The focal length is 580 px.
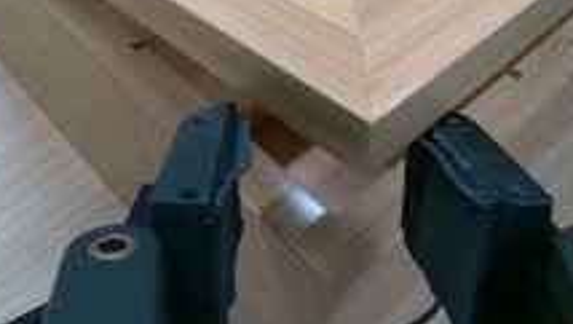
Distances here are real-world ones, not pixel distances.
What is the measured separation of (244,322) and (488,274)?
0.105 m

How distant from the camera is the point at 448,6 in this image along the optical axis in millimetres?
92

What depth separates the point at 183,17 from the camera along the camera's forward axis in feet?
0.306

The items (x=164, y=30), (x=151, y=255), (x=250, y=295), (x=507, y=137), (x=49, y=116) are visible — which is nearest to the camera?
(x=151, y=255)

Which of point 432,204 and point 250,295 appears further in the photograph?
point 250,295

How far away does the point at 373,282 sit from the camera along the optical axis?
0.132 metres

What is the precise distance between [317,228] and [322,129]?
41 mm

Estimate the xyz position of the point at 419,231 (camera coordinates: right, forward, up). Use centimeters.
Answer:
(2.1, 9.2, -1.1)

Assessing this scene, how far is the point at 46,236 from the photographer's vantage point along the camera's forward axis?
0.195 meters

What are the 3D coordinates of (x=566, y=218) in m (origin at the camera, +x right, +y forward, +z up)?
(0.102, 0.216, -0.020)

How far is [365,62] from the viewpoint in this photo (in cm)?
8.3

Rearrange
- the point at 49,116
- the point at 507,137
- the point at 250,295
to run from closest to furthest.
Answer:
1. the point at 507,137
2. the point at 250,295
3. the point at 49,116

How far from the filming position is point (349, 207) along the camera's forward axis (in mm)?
123

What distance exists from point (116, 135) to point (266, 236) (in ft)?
0.216

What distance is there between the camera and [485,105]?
0.469 feet

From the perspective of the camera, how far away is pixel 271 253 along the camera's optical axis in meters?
0.126

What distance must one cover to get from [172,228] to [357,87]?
0.031 metres

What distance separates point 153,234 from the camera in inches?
2.81

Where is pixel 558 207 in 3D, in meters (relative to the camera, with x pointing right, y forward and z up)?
(0.101, 0.219, -0.017)

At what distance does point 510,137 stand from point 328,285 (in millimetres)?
58

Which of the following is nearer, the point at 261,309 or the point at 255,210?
the point at 255,210

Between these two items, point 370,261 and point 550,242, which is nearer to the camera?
point 550,242

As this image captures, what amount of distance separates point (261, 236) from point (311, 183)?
3.29 inches
